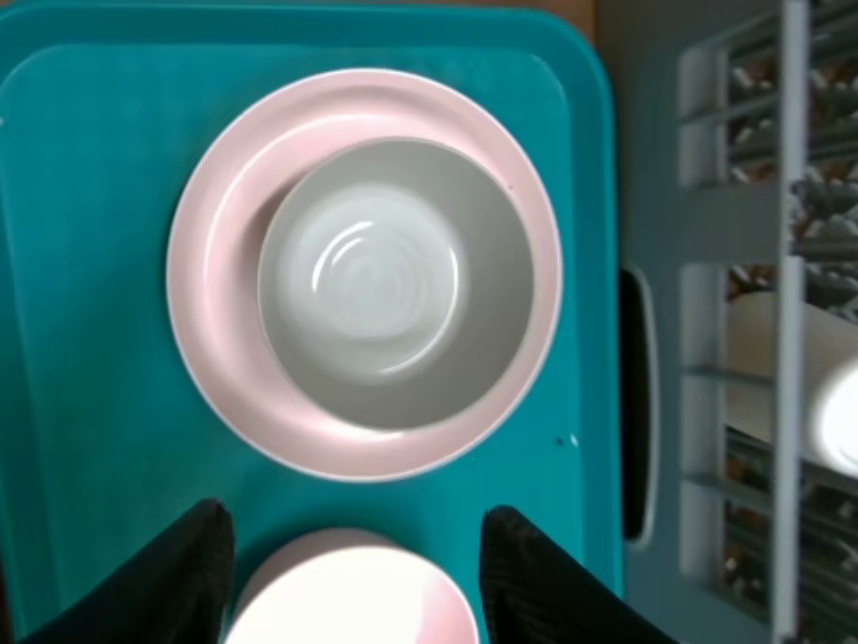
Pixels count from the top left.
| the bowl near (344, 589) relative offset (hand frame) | Left 6 mm / down 153 mm / forward 113 mm. |
